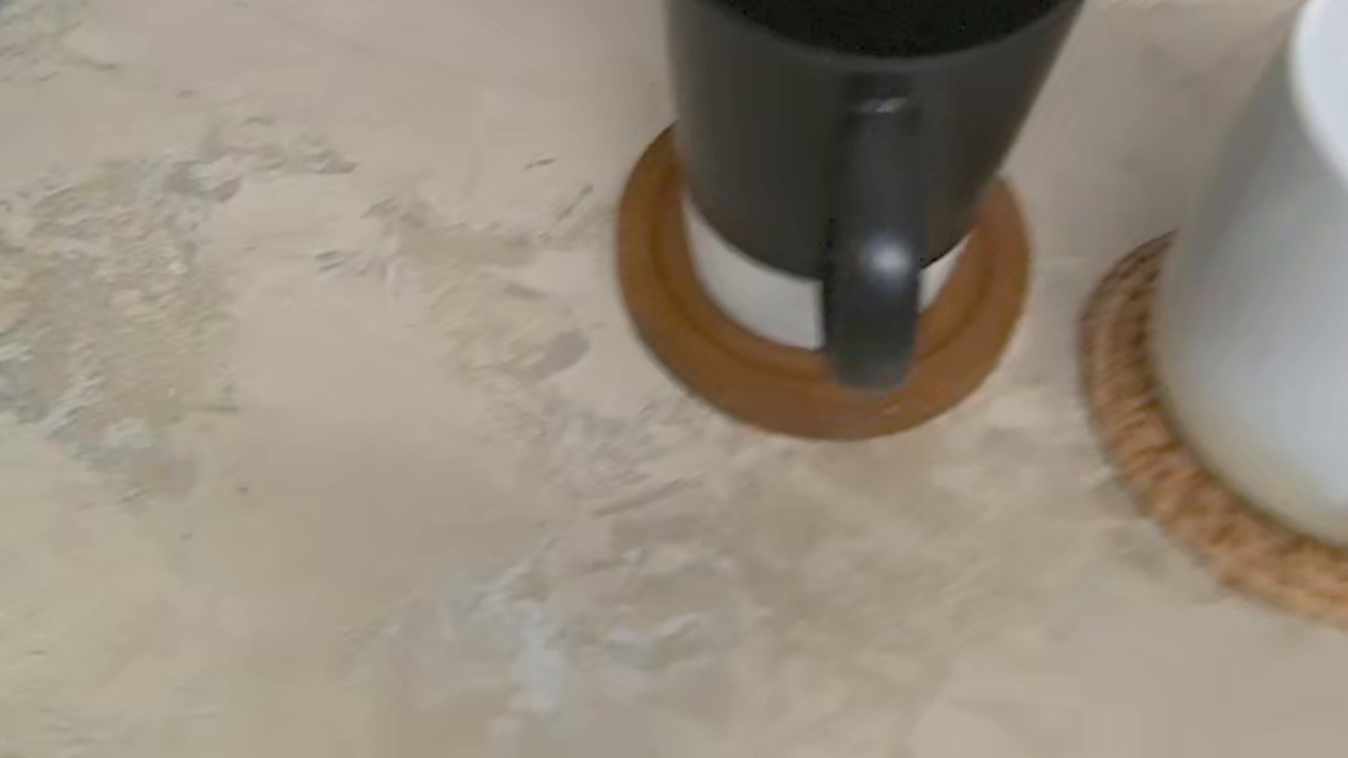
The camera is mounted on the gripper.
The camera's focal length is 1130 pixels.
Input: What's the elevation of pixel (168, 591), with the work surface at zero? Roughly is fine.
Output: 0 millimeters
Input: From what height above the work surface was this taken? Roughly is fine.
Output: 255 millimeters
